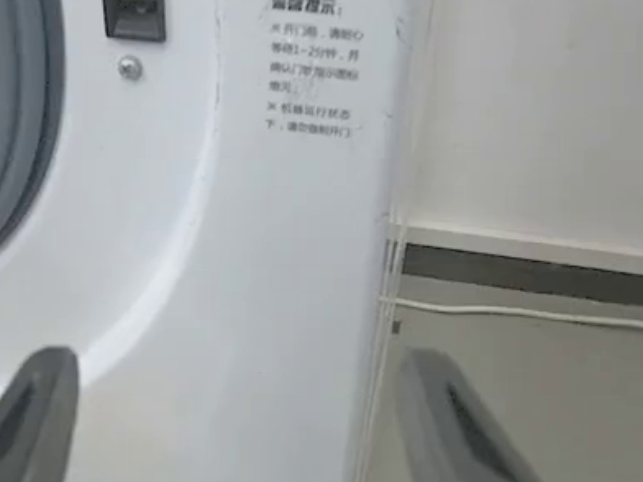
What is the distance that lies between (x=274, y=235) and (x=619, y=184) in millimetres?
637

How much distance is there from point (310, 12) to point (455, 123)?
2.029 ft

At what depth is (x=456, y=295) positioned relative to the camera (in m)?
0.934

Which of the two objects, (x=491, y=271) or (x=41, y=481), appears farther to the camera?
(x=491, y=271)

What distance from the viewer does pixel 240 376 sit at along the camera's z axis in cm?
35.0

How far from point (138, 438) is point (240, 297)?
0.372 feet

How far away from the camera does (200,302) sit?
1.082 feet

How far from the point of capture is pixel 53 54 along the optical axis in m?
0.309

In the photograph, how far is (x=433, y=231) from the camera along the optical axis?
92.5cm

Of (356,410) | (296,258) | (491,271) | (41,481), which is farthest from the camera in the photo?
(491,271)

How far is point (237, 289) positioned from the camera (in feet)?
1.058

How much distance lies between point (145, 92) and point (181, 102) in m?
0.015

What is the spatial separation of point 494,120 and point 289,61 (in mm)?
612

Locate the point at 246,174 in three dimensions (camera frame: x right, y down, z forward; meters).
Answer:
(-0.028, -0.024, 0.294)

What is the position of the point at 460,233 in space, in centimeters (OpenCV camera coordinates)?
(14.9, -0.7, 92.3)

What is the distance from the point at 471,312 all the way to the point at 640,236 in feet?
0.608

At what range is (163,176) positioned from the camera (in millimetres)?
321

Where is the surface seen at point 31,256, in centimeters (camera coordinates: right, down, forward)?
(-13.6, 0.6, 36.2)

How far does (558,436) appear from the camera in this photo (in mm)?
768

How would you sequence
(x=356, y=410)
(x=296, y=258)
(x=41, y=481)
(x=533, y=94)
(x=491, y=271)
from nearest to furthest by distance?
(x=41, y=481), (x=296, y=258), (x=356, y=410), (x=533, y=94), (x=491, y=271)

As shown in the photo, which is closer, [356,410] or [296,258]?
[296,258]

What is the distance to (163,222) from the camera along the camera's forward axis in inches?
13.06
